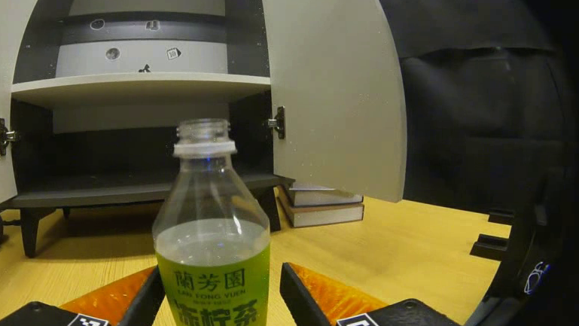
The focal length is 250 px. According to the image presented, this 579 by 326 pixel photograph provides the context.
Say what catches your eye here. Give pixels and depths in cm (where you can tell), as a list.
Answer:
- clear bottle (214, 265)
- cabinet shelves (142, 88): 32.7 cm

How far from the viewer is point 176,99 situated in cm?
47.0

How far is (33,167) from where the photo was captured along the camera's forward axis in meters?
0.250

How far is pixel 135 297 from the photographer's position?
3.20 inches

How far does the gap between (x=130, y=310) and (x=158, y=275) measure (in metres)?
0.045

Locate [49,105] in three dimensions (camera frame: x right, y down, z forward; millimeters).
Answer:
(-464, -139, 285)

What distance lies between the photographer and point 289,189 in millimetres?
517

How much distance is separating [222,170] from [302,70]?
0.950 ft

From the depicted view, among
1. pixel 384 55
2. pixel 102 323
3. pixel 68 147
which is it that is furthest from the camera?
pixel 68 147

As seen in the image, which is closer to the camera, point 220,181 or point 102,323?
point 102,323

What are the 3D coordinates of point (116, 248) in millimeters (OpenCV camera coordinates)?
(-290, 175, 314)

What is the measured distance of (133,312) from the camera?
0.070m

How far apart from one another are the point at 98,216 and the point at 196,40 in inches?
23.64

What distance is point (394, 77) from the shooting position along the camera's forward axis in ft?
0.742

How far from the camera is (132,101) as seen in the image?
42.5 centimetres

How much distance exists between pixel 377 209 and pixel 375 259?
0.852 ft

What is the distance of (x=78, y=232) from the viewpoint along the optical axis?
0.327 meters

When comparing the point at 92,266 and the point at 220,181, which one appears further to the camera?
the point at 92,266
